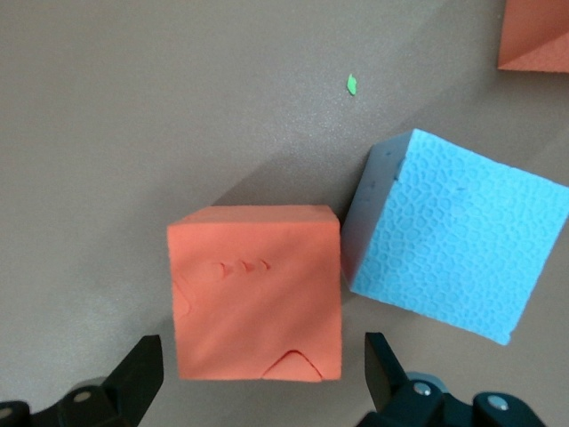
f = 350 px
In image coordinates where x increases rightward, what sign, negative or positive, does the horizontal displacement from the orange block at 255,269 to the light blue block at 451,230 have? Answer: Positive
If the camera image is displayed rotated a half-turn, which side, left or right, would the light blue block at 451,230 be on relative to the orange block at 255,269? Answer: Left
